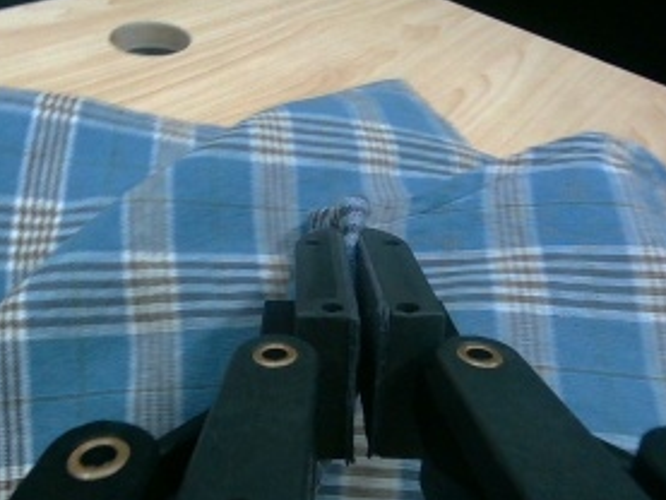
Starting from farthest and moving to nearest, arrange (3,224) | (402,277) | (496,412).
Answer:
(3,224) → (402,277) → (496,412)

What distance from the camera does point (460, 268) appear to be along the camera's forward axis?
0.414ft

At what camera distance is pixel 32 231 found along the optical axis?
12.4cm

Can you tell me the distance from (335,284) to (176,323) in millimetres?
46

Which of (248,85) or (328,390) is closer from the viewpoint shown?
(328,390)

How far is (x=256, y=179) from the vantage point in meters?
0.135

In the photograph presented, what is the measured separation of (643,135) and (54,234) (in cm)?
33.6

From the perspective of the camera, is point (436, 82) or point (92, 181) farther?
point (436, 82)

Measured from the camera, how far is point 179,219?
0.405ft

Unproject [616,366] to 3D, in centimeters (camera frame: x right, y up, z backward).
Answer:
(6.0, -2.5, -11.4)

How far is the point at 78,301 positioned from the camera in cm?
11.1

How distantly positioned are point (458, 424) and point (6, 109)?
138 mm

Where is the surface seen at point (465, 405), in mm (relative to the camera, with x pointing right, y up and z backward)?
(16, -19, -63)

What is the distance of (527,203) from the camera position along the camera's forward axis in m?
0.139

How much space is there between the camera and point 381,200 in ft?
0.466

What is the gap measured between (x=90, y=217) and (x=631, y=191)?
139 millimetres

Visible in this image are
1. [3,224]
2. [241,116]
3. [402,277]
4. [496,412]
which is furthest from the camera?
[241,116]

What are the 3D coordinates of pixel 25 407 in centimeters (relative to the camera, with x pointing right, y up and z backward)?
(-6.3, -3.2, -10.3)

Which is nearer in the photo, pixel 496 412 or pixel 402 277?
pixel 496 412

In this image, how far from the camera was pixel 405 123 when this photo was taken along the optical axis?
16.9cm

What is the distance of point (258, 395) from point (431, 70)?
1.074ft

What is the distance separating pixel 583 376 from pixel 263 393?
7.1 cm

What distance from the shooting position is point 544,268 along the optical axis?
0.425 ft
